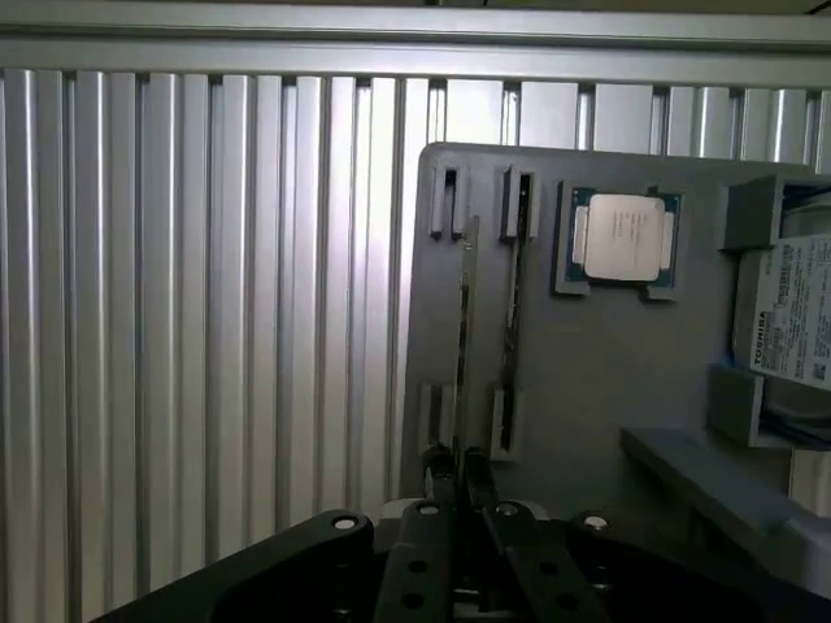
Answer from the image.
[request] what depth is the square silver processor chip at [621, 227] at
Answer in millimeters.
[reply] 249 millimeters
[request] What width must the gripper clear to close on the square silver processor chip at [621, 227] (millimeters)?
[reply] 48 millimeters
